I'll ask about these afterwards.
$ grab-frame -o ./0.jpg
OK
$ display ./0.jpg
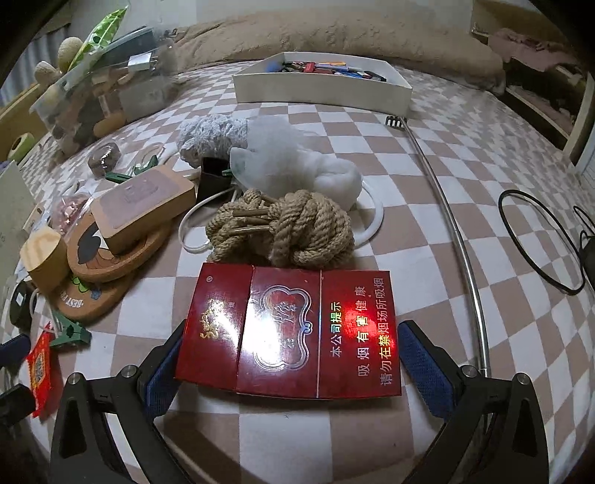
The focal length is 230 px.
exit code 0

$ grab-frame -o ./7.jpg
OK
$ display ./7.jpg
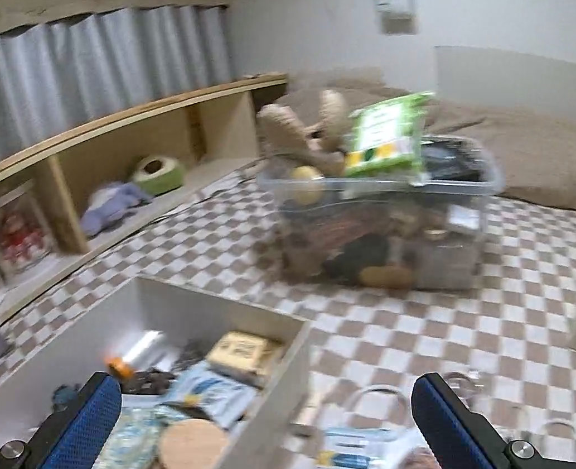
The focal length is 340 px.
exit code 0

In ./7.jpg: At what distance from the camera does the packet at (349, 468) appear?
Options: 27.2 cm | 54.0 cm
27.2 cm
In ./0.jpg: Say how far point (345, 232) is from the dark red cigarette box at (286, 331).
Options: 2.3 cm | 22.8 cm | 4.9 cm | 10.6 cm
4.9 cm
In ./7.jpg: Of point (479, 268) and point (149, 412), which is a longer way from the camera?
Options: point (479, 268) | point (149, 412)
point (479, 268)
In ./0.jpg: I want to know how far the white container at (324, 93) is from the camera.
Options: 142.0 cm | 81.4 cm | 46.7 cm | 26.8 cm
26.8 cm
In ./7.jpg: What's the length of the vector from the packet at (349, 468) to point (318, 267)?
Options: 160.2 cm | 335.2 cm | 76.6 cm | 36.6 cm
36.6 cm
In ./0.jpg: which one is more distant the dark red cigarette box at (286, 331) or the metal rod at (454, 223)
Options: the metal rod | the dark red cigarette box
the metal rod
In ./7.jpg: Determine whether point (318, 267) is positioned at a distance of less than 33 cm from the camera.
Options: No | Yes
No
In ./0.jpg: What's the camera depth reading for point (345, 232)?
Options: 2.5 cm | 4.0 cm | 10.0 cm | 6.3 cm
10.0 cm
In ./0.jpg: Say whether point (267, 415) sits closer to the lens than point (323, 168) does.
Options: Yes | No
Yes
